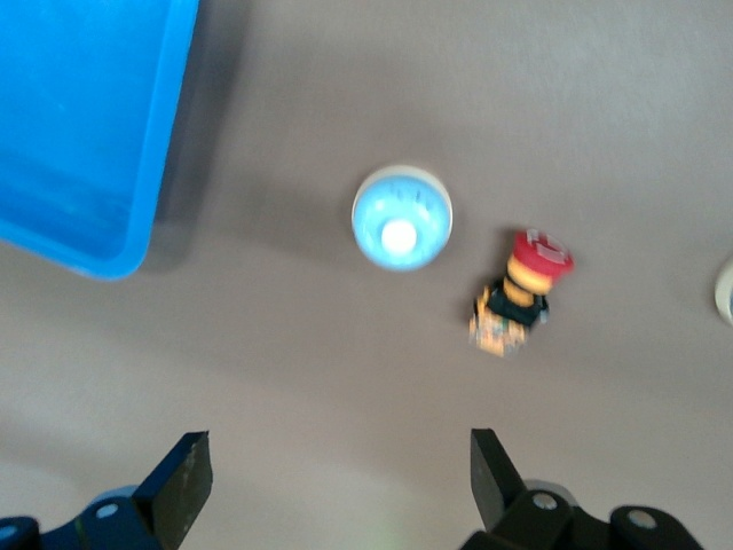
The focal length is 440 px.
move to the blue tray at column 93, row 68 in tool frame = Left 15.7 cm, up 17.4 cm, forward 12.8 cm.
